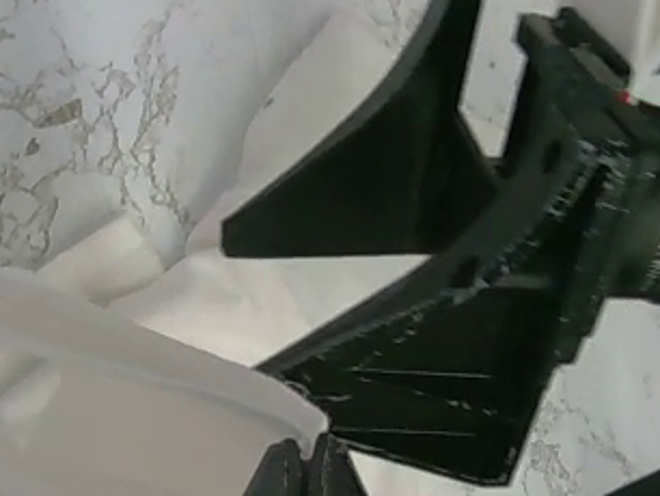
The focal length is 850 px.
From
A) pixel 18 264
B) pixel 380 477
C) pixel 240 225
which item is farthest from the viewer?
pixel 380 477

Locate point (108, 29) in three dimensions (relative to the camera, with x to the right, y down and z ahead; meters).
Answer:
(-0.109, -0.106, 0.427)

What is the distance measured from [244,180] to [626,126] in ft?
0.967

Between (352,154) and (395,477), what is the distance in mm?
270

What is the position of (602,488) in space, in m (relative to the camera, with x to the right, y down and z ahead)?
(0.199, 0.175, 0.600)

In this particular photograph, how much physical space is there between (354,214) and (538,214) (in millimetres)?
123

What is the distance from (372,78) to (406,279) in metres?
0.319

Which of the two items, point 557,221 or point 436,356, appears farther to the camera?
point 436,356

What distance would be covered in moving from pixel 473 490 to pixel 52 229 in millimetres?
307

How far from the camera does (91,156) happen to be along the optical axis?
0.416 metres

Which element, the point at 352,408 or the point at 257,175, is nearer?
the point at 352,408

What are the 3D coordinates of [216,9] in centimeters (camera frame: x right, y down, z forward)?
(-6.0, -12.4, 46.1)

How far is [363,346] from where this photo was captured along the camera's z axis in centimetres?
21.2

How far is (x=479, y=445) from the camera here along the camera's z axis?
8.70 inches

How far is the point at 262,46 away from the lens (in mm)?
474

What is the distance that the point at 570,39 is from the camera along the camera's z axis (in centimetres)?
23.3

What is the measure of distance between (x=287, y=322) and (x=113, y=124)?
13.4 cm

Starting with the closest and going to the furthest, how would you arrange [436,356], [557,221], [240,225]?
1. [557,221]
2. [436,356]
3. [240,225]

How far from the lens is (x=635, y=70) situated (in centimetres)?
21.9

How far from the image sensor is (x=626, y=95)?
0.647ft

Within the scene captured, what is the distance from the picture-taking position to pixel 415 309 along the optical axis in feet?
0.673

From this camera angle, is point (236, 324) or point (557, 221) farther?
point (236, 324)

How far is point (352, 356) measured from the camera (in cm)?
21.4
